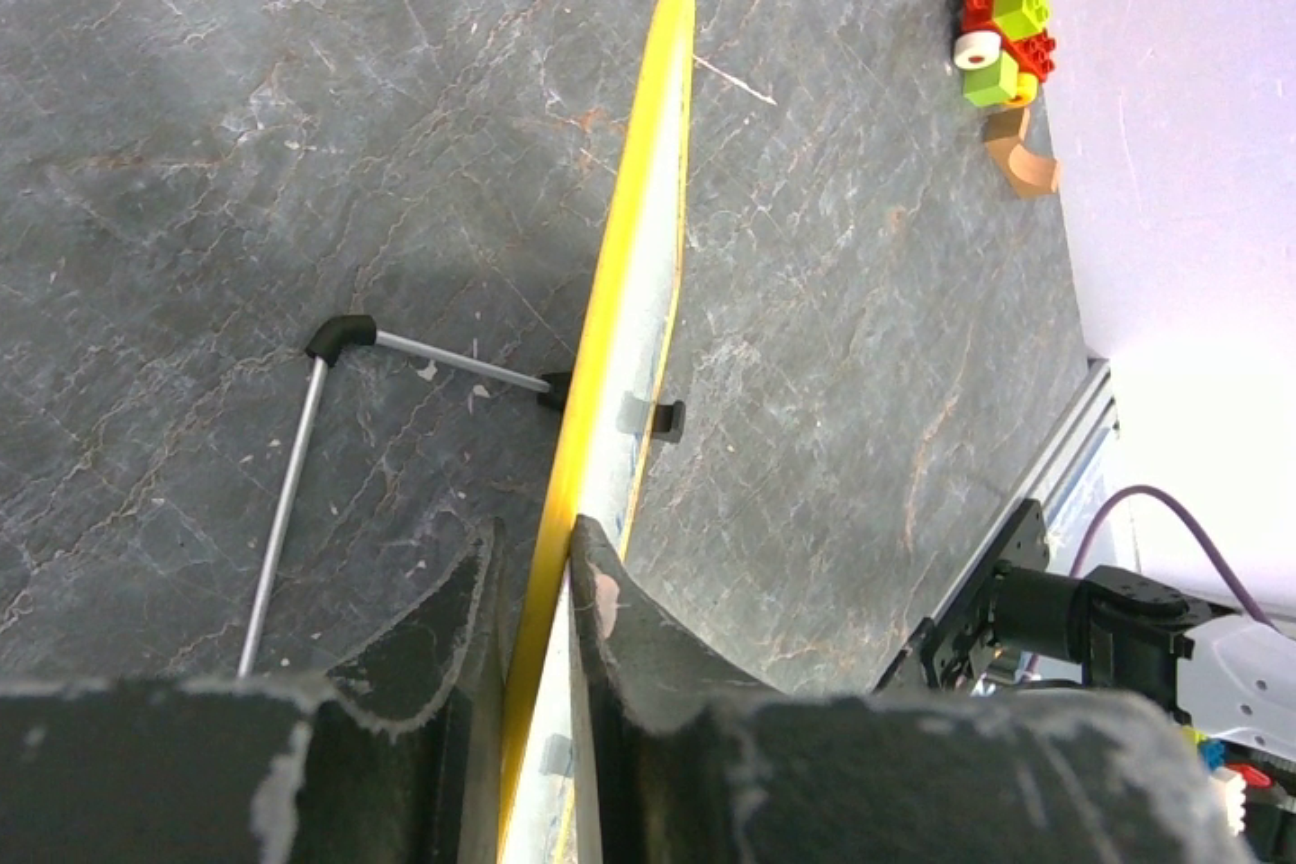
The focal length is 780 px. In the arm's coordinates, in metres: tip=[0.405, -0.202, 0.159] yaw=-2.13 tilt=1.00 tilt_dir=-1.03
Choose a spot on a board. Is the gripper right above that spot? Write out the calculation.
Board: pixel (584, 494)
Going straight down, the gripper lands at: (290, 477)
Gap right in the picture ≈ 0.003 m
Gap up in the picture ≈ 0.008 m, ignoring height (the point only appears below the landing spot because of the viewpoint)
Picture right, in the arm's axes = (cos(yaw), sin(yaw)) = (cos(-2.13), sin(-2.13)) = (-0.531, -0.848)
Picture up, in the arm's axes = (-sin(yaw), cos(yaw)) = (0.848, -0.531)
Move = gap right × picture right + gap up × picture up = 0.003 × (-0.531, -0.848) + 0.008 × (0.848, -0.531) = (0.005, -0.007) m
Target = tip + move = (0.405, -0.202) + (0.005, -0.007) = (0.410, -0.209) m
Distance to move = √(0.005² + (-0.007)²) = 0.009 m
Lined up (within 0.02 m)? 0.009 < 0.02, so yes
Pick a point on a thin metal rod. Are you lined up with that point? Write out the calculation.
Thin metal rod: pixel (319, 364)
Going straight down, the gripper lands at: (290, 477)
Gap right in the picture ≈ 0.011 m
Gap up in the picture ≈ 0.040 m
Picture right, in the arm's axes = (cos(yaw), sin(yaw)) = (cos(-2.13), sin(-2.13)) = (-0.531, -0.848)
Picture up, in the arm's axes = (-sin(yaw), cos(yaw)) = (0.848, -0.531)
Move = gap right × picture right + gap up × picture up = 0.011 × (-0.531, -0.848) + 0.040 × (0.848, -0.531) = (0.028, -0.031) m
Target = tip + move = (0.405, -0.202) + (0.028, -0.031) = (0.433, -0.233) m
Distance to move = √(0.028² + (-0.031)²) = 0.042 m
Lined up (within 0.02 m)? 0.042 ≥ 0.02, so no
